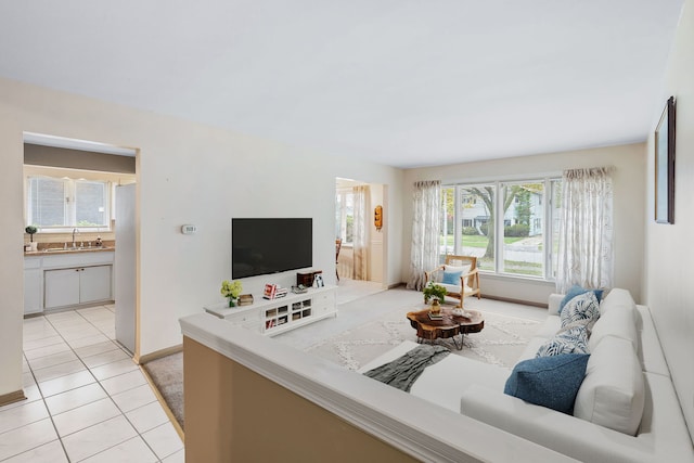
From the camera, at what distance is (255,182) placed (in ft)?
14.0

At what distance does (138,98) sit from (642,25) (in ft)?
12.0

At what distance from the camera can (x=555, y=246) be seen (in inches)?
210

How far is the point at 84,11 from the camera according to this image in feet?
5.62

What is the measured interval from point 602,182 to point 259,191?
4.86 meters

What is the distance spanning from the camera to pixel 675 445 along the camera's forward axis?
3.82 feet

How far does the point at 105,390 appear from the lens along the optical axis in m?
2.77

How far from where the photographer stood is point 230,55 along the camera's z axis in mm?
2178

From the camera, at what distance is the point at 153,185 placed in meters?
3.33

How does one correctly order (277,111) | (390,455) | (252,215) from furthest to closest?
(252,215) > (277,111) > (390,455)

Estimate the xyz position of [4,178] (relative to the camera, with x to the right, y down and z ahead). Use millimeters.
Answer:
(-2629, -408, 2541)

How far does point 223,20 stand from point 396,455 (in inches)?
83.5

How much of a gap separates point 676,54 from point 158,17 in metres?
2.88

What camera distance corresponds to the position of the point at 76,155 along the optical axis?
4.36m

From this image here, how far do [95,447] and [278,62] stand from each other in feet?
9.14

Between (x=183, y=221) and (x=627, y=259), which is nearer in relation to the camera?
(x=183, y=221)

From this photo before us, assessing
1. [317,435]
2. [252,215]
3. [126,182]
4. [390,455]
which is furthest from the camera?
[126,182]

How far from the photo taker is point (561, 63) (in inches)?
89.7

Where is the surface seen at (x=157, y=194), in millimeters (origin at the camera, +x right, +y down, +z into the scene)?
(-1927, -375, 3367)

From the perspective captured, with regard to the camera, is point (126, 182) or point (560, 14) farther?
point (126, 182)

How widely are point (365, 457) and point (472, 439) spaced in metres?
0.34

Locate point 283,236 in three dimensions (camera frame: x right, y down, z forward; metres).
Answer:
(-0.87, 0.07, 4.55)

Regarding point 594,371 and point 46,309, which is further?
point 46,309
